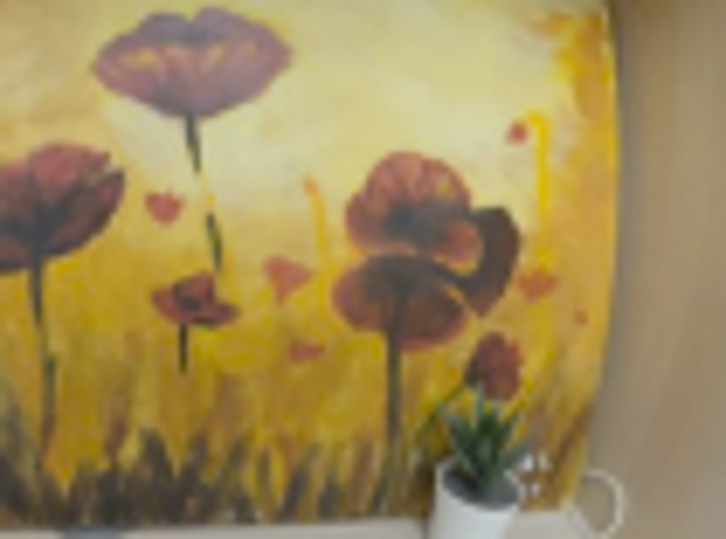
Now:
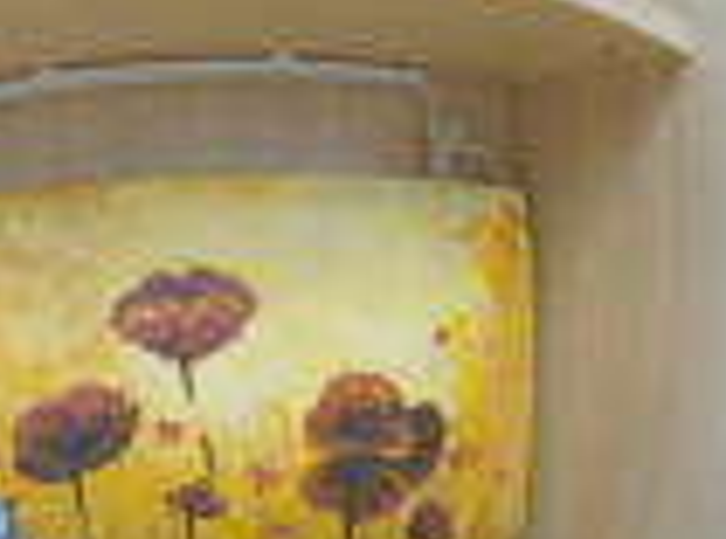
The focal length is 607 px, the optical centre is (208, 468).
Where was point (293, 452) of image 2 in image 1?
[329, 246]
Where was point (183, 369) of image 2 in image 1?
[187, 129]
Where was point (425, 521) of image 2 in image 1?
[488, 359]
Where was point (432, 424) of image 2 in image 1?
[504, 236]
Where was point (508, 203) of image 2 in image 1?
[591, 11]
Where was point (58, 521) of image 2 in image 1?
[8, 328]
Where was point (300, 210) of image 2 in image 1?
out of view
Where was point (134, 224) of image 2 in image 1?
out of view
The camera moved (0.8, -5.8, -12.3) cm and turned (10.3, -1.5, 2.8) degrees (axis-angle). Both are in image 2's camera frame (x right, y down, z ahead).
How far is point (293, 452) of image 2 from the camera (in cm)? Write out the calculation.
Match in image 1: (329, 246)
Lens distortion: too large to triangulate
Depth ≈ 47.0 cm
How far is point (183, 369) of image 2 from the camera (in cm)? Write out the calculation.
Match in image 1: (187, 129)
Lens distortion: too large to triangulate
Depth ≈ 45.2 cm
